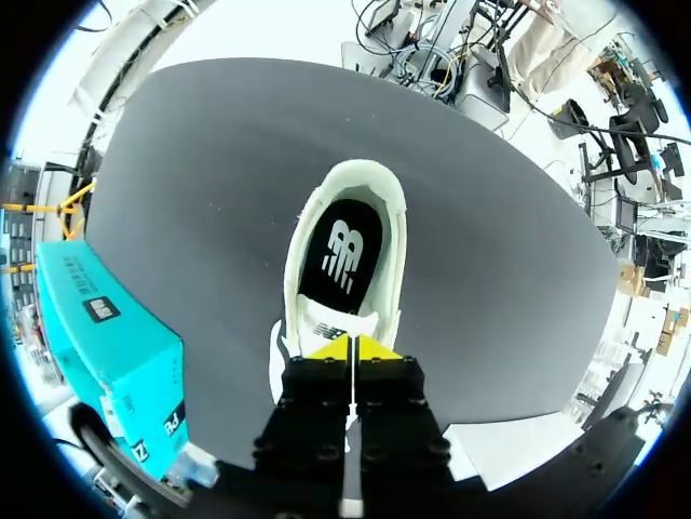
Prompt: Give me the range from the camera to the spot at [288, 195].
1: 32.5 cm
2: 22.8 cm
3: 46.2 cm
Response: 2

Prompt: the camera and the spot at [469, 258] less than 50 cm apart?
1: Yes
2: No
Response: 1

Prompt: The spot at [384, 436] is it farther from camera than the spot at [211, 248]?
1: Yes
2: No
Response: 2

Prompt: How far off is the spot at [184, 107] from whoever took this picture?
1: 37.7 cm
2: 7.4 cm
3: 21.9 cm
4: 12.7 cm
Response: 3

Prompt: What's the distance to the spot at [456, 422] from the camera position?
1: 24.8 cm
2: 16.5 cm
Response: 1

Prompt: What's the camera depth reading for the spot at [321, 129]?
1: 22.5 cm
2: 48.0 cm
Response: 1

